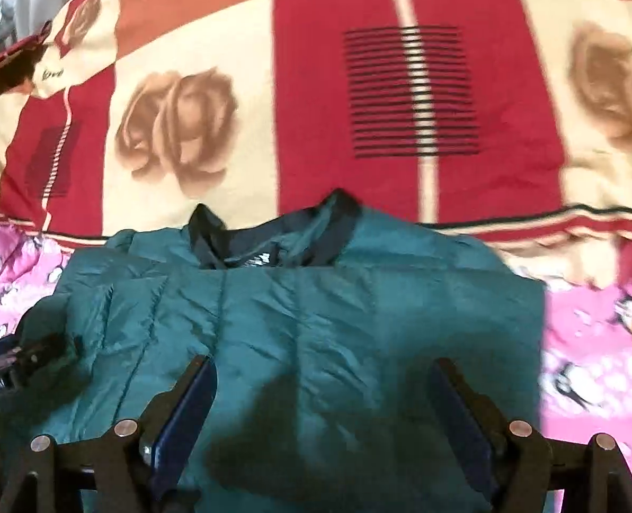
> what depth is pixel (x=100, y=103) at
14.7 in.
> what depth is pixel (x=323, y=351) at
7.1 in.
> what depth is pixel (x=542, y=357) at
6.6 in.
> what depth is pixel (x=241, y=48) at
11.6 in.
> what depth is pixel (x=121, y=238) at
13.0 in.
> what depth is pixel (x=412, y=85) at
10.1 in.
